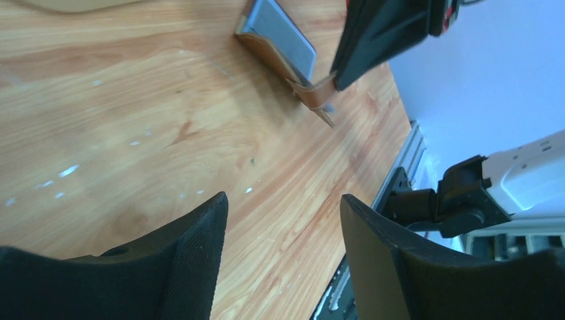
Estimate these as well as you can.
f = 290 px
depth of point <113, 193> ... 16.5 cm
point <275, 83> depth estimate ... 29.7 cm
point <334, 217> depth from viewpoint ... 33.5 cm
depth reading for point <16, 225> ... 13.2 cm
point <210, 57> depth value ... 23.8 cm
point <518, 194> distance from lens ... 32.1 cm
